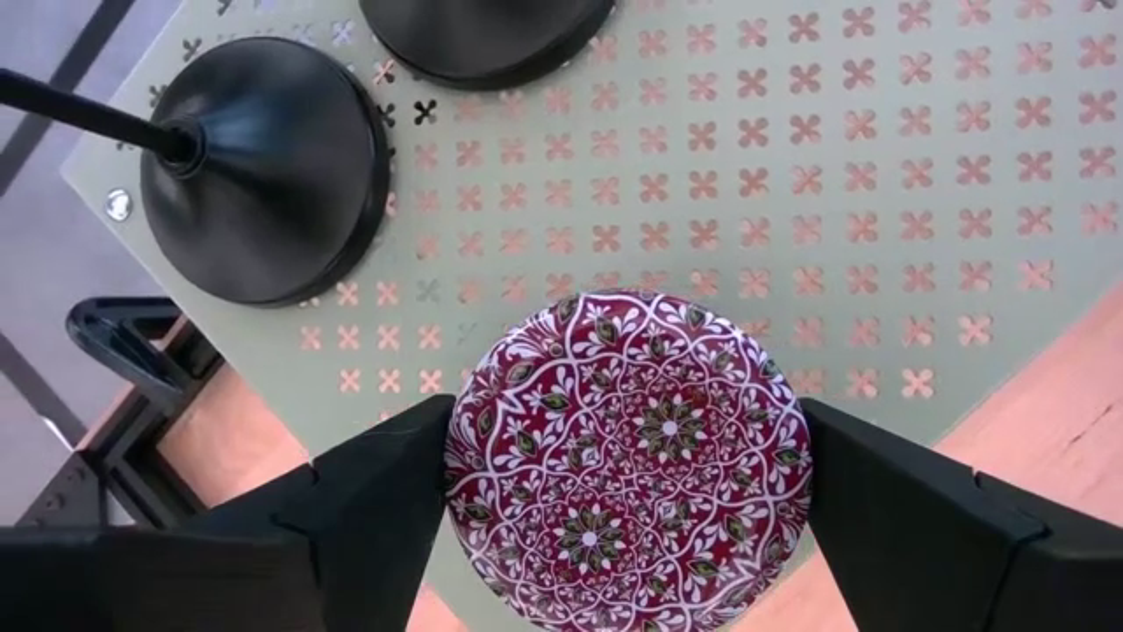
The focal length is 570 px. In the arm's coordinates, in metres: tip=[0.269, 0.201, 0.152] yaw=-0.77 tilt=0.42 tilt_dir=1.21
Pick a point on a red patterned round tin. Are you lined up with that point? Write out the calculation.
Red patterned round tin: at (627, 459)
Spot straight below the gripper: (619, 421)
Error right in the picture ~ 0.003 m
Error up in the picture ~ -0.004 m
Picture right, in the arm's axes = (cos(yaw), sin(yaw)) = (cos(-0.77), sin(-0.77)) = (0.718, -0.696)
Picture up, in the arm's axes = (-sin(yaw), cos(yaw)) = (0.696, 0.718)
Move = error right * picture right + error up * picture up = 0.003 * (0.718, -0.696) + (-0.004) * (0.696, 0.718) = (-0.001, -0.005) m
New position = tip + move = (0.269, 0.201) + (-0.001, -0.005) = (0.268, 0.196) m
Distance to move = sqrt((-0.001)**2 + (-0.005)**2) = 0.005 m
Lined up (within 0.02 m)? 0.005 < 0.02, so yes
